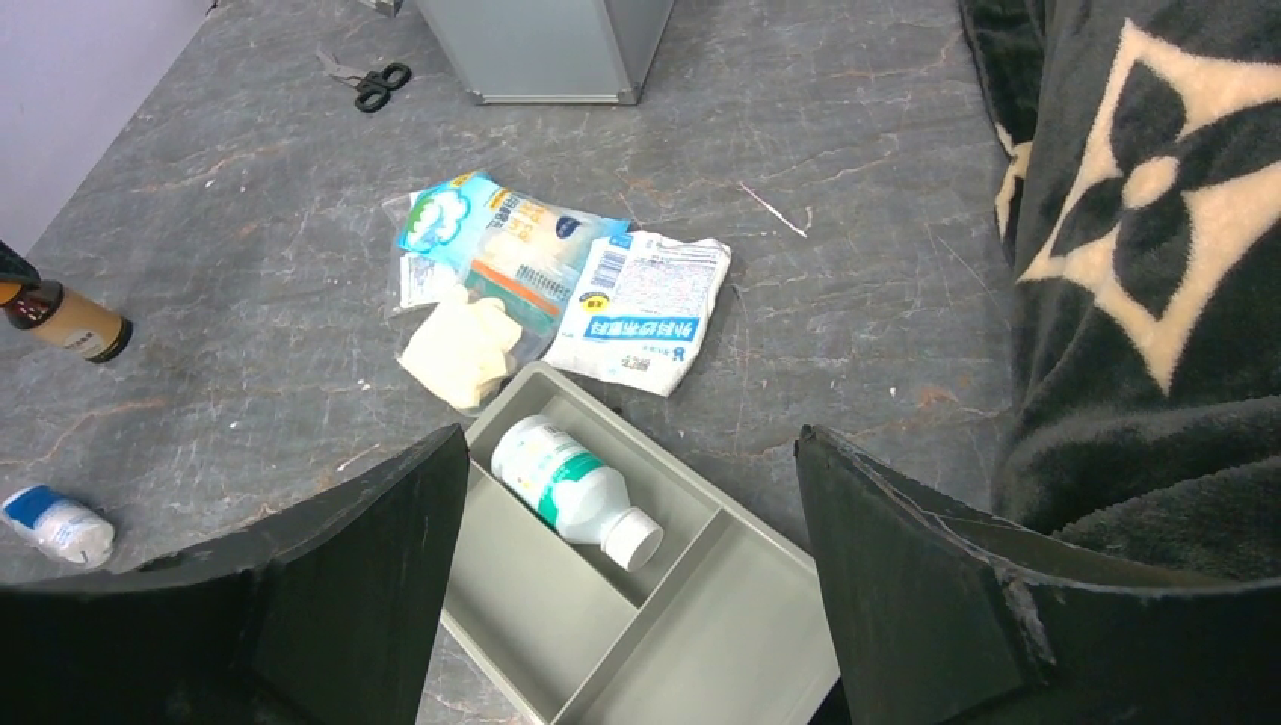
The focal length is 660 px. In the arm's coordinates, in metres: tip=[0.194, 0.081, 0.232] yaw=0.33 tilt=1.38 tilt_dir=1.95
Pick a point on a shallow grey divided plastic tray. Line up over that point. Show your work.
Shallow grey divided plastic tray: pixel (710, 635)
Going straight down, the gripper lands at: (741, 592)
Gap right in the image: about -0.018 m
Gap up in the image: about -0.020 m
Image right, in the arm's axes = (cos(yaw), sin(yaw)) = (cos(0.33), sin(0.33)) = (0.946, 0.324)
Image up, in the arm's axes = (-sin(yaw), cos(yaw)) = (-0.324, 0.946)
Move = gap right * image right + gap up * image up = -0.018 * (0.946, 0.324) + (-0.020) * (-0.324, 0.946) = (-0.011, -0.025) m
New position = tip + move = (0.194, 0.081) + (-0.011, -0.025) = (0.183, 0.056) m
Length of the move = sqrt((-0.011)^2 + (-0.025)^2) = 0.027 m
Already lined up (within 0.02 m)? 0.027 >= 0.02, so no
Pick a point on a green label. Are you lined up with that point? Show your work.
Green label: pixel (567, 484)
Going straight down, the gripper lands at: (741, 592)
Gap right in the image: about -0.082 m
Gap up in the image: about 0.050 m
Image right, in the arm's axes = (cos(yaw), sin(yaw)) = (cos(0.33), sin(0.33)) = (0.946, 0.324)
Image up, in the arm's axes = (-sin(yaw), cos(yaw)) = (-0.324, 0.946)
Move = gap right * image right + gap up * image up = -0.082 * (0.946, 0.324) + 0.050 * (-0.324, 0.946) = (-0.094, 0.021) m
New position = tip + move = (0.194, 0.081) + (-0.094, 0.021) = (0.100, 0.102) m
Length of the move = sqrt((-0.094)^2 + 0.021^2) = 0.096 m
Lined up (within 0.02 m)? 0.096 >= 0.02, so no
